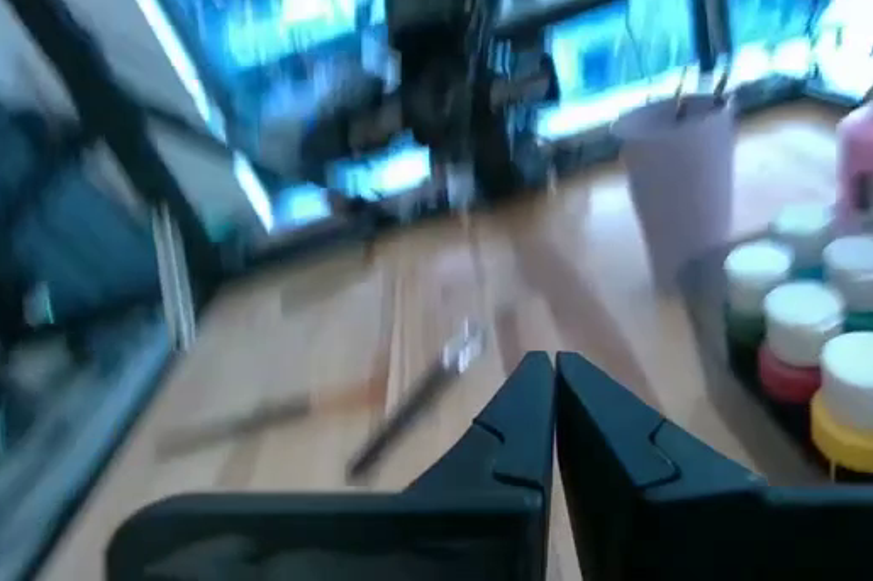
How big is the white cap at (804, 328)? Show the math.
True span ≈ 3.3 cm
Edge pixels: (804, 282), (804, 366)
Span in pixels = 366 - 282 = 84 px
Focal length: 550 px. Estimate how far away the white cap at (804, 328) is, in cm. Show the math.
Distance = focal length · true span / span in pixels = 550 · 3.3 / 84 = 21.6 cm
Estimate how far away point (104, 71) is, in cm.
53.0
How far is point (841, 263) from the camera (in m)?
0.221
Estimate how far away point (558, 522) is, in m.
0.275
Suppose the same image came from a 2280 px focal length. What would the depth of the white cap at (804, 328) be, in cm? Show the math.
Distance = focal length · true span / span in pixels = 2280 · 3.3 / 84 = 89.6 cm
